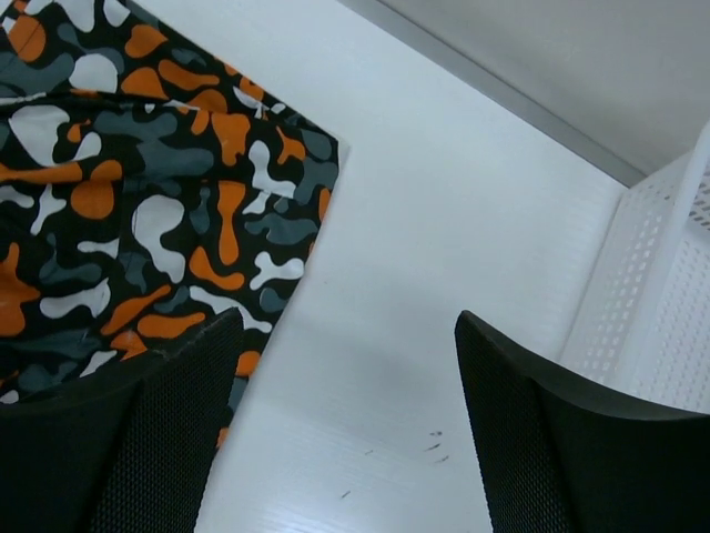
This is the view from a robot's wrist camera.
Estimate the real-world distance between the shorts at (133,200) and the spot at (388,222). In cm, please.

18.6cm

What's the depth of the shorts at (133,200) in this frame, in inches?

10.9in

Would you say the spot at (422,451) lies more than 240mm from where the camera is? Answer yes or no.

Yes

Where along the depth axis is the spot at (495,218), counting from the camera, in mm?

385mm

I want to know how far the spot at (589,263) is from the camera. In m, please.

0.412m

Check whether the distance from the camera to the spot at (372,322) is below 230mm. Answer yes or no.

No

